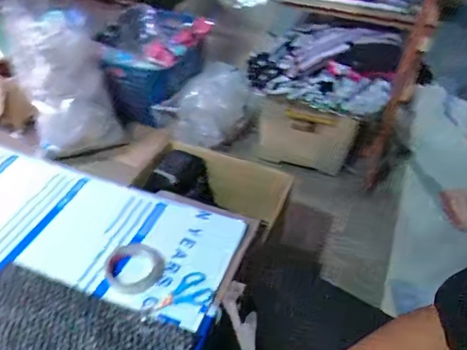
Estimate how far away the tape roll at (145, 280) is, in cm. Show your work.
Edge pixels: (105, 268), (164, 268)
Physical size ≈ 9.8 cm
Apparent size = 164 − 105 = 59 px
Focal length ≈ 430 px
Distance = focal length × physical size ÷ apparent size = 430 × 9.8 ÷ 59 = 71.4 cm
